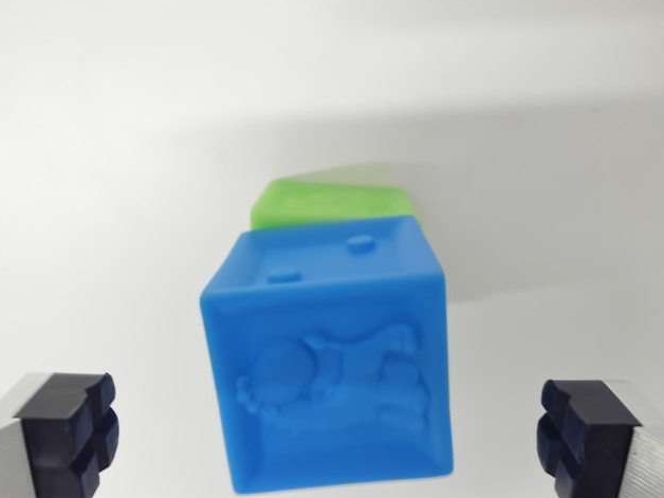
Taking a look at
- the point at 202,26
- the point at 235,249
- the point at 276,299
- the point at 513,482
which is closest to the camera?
the point at 276,299

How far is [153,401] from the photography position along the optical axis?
242 millimetres

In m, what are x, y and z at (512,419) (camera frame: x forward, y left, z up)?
(0.241, -0.081, -0.077)

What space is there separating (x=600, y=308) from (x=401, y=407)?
0.140m

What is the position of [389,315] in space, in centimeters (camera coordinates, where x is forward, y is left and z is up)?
(12.0, -1.3, -1.5)

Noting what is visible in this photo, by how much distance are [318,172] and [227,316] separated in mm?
105

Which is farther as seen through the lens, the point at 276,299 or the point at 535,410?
the point at 535,410

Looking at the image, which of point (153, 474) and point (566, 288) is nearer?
point (566, 288)

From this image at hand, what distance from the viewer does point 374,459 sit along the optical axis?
0.129 m

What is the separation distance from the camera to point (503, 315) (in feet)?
0.745

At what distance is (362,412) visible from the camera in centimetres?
12.6

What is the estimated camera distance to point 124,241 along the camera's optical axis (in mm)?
221

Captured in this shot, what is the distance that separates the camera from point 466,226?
0.710 feet

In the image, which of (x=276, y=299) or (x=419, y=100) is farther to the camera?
(x=419, y=100)

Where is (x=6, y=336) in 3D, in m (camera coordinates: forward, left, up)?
(0.234, 0.140, -0.038)

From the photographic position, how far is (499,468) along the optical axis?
249mm

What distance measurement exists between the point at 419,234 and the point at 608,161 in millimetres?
105

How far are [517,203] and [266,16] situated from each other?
119 millimetres

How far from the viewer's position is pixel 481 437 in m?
0.244

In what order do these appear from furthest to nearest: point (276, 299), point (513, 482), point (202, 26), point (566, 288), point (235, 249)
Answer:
1. point (513, 482)
2. point (566, 288)
3. point (202, 26)
4. point (235, 249)
5. point (276, 299)

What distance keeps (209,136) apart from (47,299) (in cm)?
10.0

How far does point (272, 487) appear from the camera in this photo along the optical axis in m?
0.130
